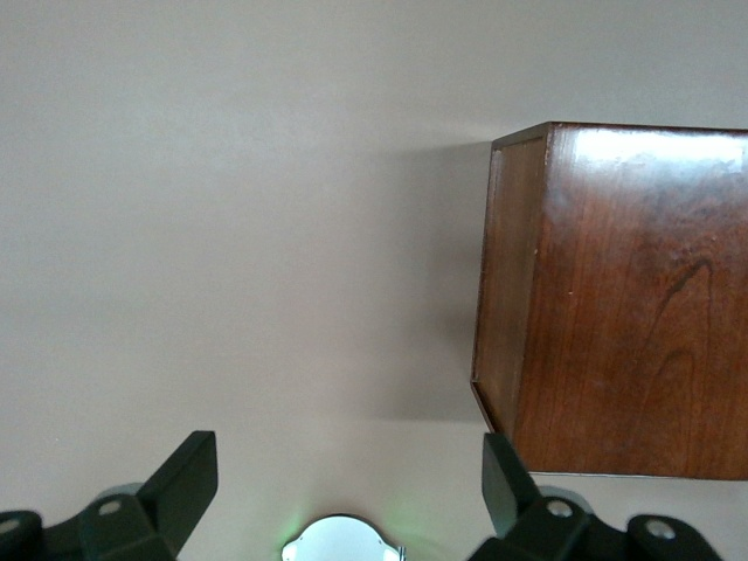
<question>For a straight-on approach to the box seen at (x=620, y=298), what lateral and vertical repositioning does the gripper need first?
(A) right: 23.8 cm, down: 2.7 cm (B) left: 23.8 cm, down: 2.7 cm (C) left: 23.8 cm, up: 2.7 cm (D) right: 23.8 cm, up: 2.7 cm</question>
<answer>D</answer>
<question>How far must the end effector move forward until its tips are level with the box?
(A) 26.3 cm (B) 54.6 cm</question>
<answer>A</answer>
